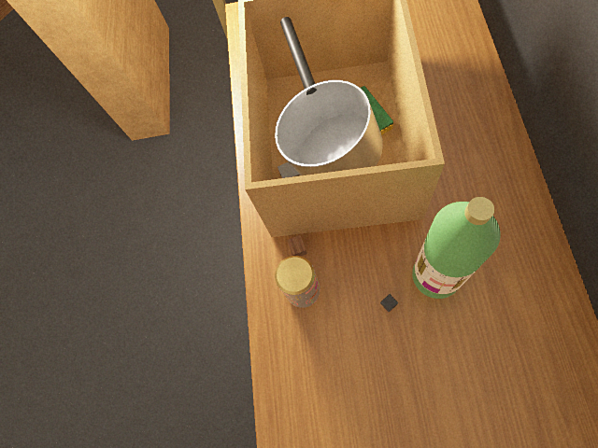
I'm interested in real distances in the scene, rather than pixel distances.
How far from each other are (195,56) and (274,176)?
1.596 metres

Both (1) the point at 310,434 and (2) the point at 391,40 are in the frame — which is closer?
(1) the point at 310,434

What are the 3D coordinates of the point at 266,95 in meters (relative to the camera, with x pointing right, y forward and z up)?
(-0.072, 0.974, 0.289)

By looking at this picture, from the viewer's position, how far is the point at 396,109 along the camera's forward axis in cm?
93.3

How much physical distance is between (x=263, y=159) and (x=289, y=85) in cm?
26.4

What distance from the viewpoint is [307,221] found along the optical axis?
80.4 centimetres

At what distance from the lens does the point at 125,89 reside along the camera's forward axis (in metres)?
1.755

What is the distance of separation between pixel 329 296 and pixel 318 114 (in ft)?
1.130

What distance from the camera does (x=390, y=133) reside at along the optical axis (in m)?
0.914

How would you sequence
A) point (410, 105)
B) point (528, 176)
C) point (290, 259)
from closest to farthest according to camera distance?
point (290, 259), point (410, 105), point (528, 176)

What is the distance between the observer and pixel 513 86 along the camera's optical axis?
1.054 metres

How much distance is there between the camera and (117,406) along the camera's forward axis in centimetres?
164.3

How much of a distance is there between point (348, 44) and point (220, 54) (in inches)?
57.73

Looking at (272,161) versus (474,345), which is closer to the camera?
(474,345)

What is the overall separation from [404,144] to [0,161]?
2.106 metres

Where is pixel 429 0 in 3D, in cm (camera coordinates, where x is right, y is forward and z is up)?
(31.1, 103.5, 53.5)

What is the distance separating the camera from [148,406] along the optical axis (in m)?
1.629

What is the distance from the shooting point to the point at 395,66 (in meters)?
0.883

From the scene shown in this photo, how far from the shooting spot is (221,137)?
2.026 metres

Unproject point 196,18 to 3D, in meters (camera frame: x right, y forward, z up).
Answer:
(-0.549, 2.327, 1.106)

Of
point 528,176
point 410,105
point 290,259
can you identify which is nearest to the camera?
point 290,259

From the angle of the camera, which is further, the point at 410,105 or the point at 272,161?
the point at 272,161

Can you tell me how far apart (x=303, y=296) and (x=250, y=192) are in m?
0.192
